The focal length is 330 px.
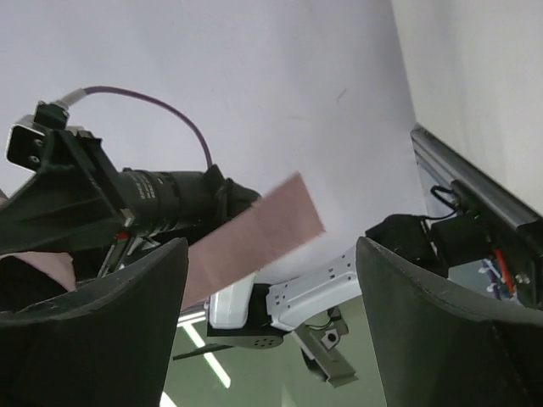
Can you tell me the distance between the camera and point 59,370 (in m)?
0.06

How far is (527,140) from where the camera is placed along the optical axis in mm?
293

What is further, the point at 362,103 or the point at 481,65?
the point at 362,103

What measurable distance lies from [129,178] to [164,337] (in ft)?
0.59

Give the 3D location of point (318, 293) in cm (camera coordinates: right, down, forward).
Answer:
(6.2, 12.7, 48.0)

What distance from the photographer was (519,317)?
0.196ft

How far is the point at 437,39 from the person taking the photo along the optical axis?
0.41 metres

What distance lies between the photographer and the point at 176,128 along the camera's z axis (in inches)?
27.53

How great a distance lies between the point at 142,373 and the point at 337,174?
680mm

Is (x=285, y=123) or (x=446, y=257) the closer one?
(x=446, y=257)

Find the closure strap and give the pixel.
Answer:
(255, 230)

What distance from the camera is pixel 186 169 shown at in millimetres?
744

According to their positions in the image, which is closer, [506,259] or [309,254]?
[506,259]

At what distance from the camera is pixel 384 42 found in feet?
1.99

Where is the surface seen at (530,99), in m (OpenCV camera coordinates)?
(0.210, -0.087, 0.269)

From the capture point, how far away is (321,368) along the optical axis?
0.77m

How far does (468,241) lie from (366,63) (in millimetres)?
384

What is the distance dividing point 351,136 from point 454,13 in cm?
35.8
